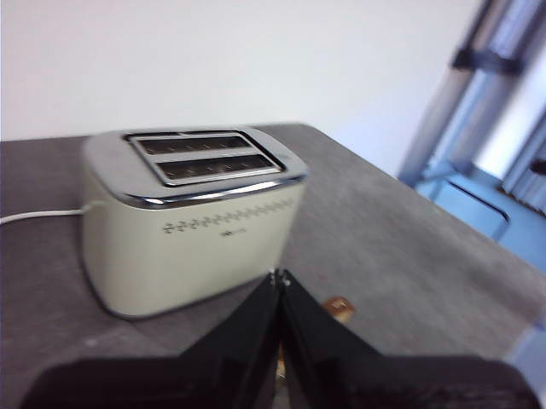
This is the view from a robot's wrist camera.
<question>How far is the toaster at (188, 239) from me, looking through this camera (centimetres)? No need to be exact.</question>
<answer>40</answer>
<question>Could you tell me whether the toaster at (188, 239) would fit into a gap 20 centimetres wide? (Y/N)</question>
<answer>N</answer>
